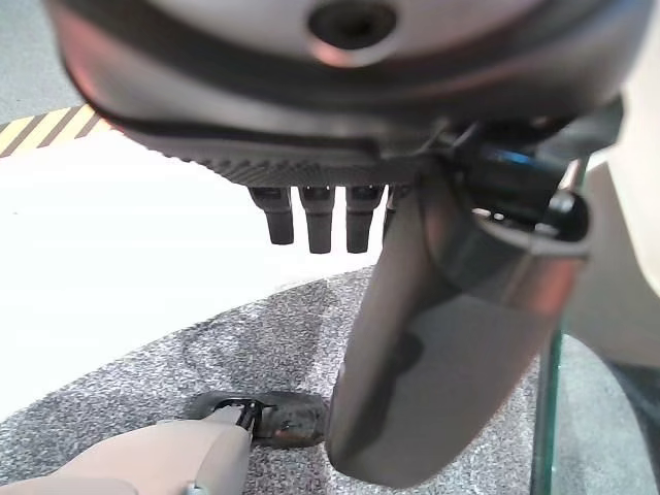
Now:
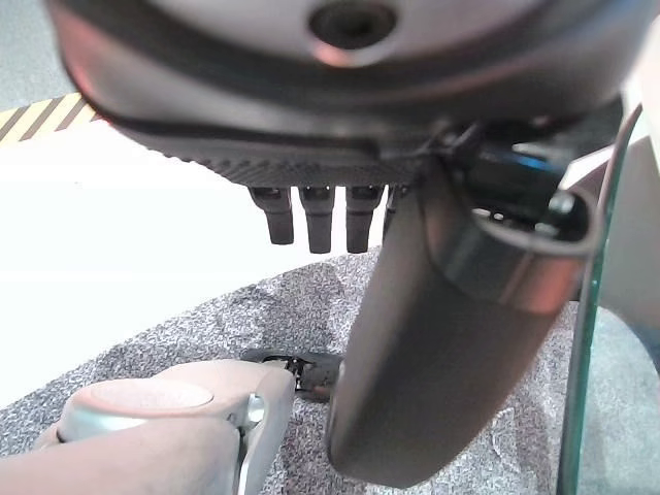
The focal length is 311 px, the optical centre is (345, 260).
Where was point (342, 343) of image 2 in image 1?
[308, 380]
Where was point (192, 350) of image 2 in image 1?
[137, 396]
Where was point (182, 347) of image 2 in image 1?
[125, 393]
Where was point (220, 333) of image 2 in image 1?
[170, 375]
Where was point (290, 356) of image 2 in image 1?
[247, 399]
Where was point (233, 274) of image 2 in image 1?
[187, 308]
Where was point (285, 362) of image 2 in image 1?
[240, 408]
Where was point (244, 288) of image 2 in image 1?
[200, 323]
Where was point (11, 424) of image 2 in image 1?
out of view
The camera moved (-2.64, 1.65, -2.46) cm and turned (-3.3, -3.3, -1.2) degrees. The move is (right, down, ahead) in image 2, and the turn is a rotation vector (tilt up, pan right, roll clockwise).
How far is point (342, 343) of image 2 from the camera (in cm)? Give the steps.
In image 1: (308, 380)
Lens distortion: small
Corrected for the turn = (308, 380) rotated by (3.3, 3.3, 1.2) degrees = (324, 359)
Shift in x = 324 − 342 = -18 px
Pixels from centre = 324 − 345 = -21 px
Depth = (focal length × move right − pixels from centre × move ahead) / shift = (311 × (-2.64) − (-21) × (-2.46)) / (-18) = (-821.04 − 51.66) / (-18) = -872.7 / (-18) = 48.5 cm
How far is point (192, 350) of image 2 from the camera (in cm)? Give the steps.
In image 1: (137, 396)
Lens distortion: small
Corrected for the turn = (137, 396) rotated by (3.3, 3.3, 1.2) degrees = (164, 367)
Shift in x = 164 − 192 = -28 px
Pixels from centre = 164 − 345 = -181 px
Depth = (focal length × move right − pixels from centre × move ahead) / shift = (311 × (-2.64) − (-181) × (-2.46)) / (-28) = (-821.04 − 445.26) / (-28) = -1266.3 / (-28) = 45.2 cm
